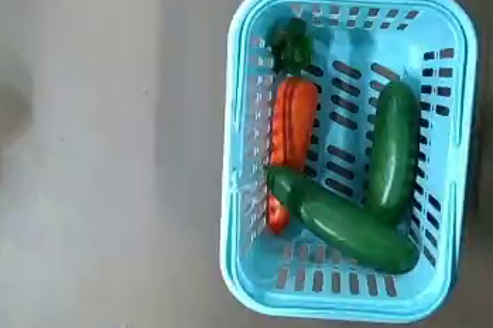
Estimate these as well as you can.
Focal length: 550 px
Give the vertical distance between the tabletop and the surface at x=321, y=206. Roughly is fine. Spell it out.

Three inches

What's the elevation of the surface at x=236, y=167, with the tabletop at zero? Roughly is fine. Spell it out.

Six inches

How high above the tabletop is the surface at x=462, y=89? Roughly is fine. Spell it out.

Six inches

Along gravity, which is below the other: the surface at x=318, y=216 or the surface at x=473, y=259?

The surface at x=473, y=259

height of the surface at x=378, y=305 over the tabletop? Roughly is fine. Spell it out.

Six inches

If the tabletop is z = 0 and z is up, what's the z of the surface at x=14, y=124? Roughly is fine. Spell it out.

Zero inches

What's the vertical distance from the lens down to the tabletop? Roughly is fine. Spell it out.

Twenty-three inches

